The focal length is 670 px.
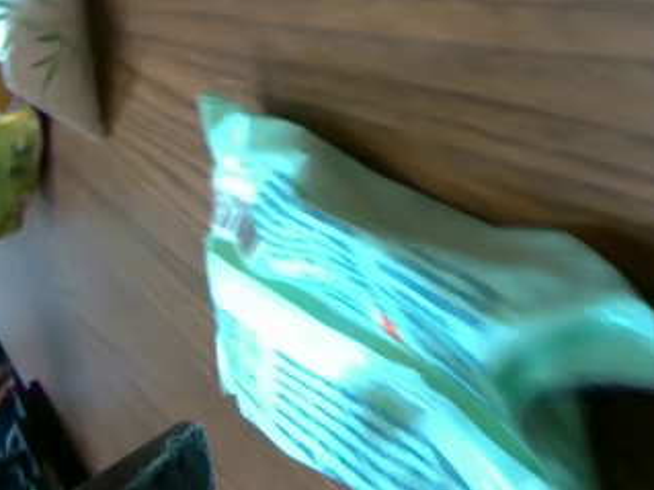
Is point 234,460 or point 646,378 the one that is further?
point 234,460

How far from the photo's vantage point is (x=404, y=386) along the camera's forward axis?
10.2cm

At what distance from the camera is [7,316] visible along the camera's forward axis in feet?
2.279

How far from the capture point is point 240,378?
0.147 meters

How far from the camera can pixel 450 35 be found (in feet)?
0.361

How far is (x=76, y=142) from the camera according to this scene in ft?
1.060

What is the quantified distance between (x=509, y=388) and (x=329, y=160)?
6.0 cm

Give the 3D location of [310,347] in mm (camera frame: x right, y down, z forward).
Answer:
(-2, 18, 121)

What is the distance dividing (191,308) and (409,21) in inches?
6.54

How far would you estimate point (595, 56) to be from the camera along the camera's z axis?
87 millimetres

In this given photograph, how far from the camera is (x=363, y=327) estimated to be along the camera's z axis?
111 mm

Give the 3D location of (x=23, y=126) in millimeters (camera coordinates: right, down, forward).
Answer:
(-148, -60, 360)

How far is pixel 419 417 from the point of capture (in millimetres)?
101

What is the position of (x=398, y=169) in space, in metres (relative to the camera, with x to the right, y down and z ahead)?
(0.015, -0.015, 0.132)

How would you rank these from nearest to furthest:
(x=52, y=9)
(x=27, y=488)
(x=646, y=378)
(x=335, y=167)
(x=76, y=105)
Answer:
(x=646, y=378)
(x=335, y=167)
(x=52, y=9)
(x=76, y=105)
(x=27, y=488)

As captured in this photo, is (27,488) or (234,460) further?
(27,488)

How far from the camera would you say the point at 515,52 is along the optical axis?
9.9 cm

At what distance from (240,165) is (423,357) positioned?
58 mm

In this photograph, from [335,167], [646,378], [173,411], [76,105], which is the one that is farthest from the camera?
[173,411]

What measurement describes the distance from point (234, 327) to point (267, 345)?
1.3 cm

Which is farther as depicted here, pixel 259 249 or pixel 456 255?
pixel 259 249

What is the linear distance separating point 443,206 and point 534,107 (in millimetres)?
28

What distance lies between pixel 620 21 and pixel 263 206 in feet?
0.238
